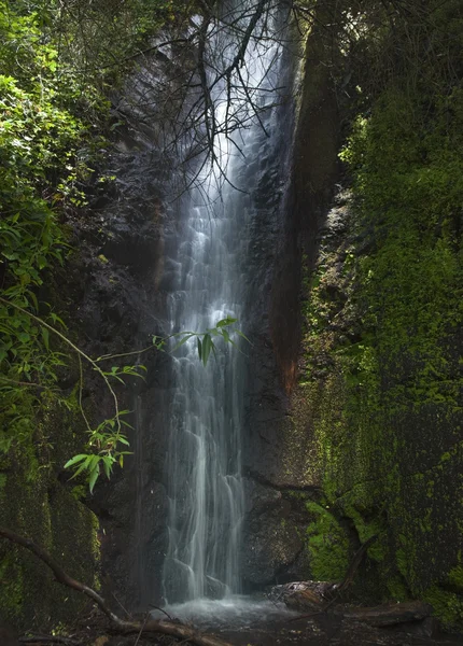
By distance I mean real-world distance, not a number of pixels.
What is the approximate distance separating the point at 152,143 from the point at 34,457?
500cm

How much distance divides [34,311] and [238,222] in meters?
3.86

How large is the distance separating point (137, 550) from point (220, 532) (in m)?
0.95

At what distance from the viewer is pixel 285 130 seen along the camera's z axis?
25.5ft

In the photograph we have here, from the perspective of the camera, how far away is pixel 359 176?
20.6 feet

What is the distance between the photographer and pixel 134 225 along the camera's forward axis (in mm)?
6645

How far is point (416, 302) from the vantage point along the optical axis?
503 cm

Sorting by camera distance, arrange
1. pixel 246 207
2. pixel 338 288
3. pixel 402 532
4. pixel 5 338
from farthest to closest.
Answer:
pixel 246 207 → pixel 338 288 → pixel 402 532 → pixel 5 338

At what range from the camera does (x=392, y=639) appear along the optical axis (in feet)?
13.3

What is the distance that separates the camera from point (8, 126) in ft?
15.3

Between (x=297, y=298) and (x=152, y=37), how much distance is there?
5.30 metres

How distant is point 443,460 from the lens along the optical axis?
441cm

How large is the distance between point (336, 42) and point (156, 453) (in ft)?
14.7

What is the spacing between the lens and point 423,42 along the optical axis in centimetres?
490

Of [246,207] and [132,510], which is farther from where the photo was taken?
[246,207]

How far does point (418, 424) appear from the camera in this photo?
466cm

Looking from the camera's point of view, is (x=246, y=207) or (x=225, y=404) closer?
(x=225, y=404)

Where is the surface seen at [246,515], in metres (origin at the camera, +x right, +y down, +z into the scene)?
(0.16, 2.15, 5.71)

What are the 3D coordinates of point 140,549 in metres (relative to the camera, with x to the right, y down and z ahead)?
(-0.94, 2.35, 5.28)

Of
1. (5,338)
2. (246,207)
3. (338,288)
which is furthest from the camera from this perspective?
(246,207)

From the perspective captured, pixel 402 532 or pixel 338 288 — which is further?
pixel 338 288

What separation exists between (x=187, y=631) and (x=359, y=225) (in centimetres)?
451

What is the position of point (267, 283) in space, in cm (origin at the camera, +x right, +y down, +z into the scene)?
(49, -53, 690)
